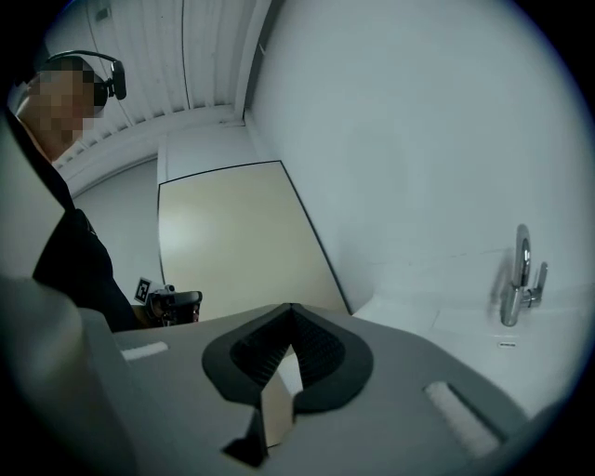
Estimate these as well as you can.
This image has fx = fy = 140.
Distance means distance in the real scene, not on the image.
The vector from the spot at pixel [285, 145] to the spot at pixel [338, 294] has a length of 106.4 centimetres.
Of the spot at pixel [401, 283] and the spot at pixel [257, 152], the more remote from the camera is the spot at pixel [257, 152].
The straight-line distance between the spot at pixel [257, 152] and the spot at pixel [283, 204] is 84.3 centimetres.
